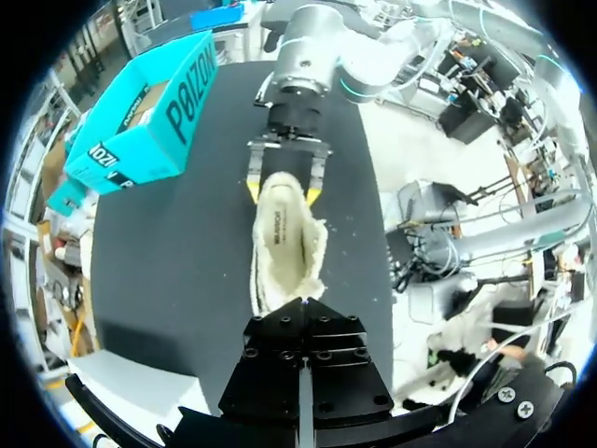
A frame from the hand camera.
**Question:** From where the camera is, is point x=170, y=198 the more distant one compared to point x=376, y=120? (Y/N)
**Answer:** N

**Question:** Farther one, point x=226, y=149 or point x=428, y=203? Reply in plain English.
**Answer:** In terms of distance to the camera, between point x=226, y=149 and point x=428, y=203 the larger belongs to point x=428, y=203.

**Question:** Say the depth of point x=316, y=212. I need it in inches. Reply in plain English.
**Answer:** In this image, the depth of point x=316, y=212 is roughly 13.7 in.

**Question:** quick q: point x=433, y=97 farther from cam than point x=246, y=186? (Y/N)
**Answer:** Y

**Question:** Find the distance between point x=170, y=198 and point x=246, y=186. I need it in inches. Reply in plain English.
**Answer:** The straight-line distance between point x=170, y=198 and point x=246, y=186 is 6.1 in.

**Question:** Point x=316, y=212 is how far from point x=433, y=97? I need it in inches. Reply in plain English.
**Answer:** A string stretched from point x=433, y=97 to point x=316, y=212 would measure 75.1 in.

